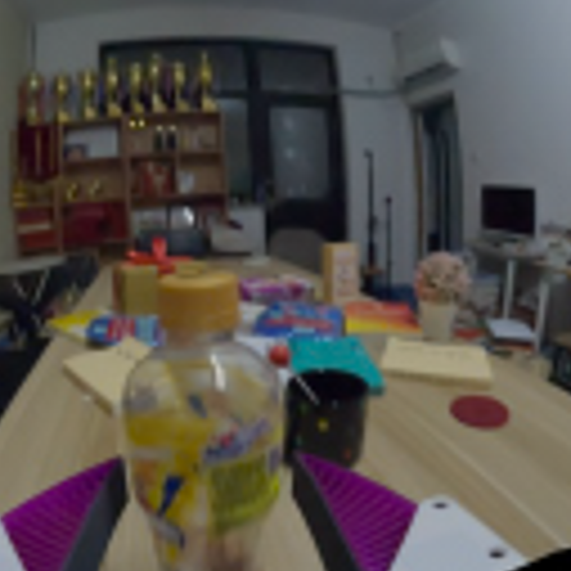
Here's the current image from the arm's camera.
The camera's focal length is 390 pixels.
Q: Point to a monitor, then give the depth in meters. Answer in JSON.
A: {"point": [510, 213], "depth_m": 2.53}
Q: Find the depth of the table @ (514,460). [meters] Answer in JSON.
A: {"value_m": 0.34}
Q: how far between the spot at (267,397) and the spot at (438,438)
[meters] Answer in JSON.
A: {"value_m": 0.35}
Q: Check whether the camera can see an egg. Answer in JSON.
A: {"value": false}
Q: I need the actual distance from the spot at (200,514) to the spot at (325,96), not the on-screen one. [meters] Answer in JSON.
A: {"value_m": 4.05}
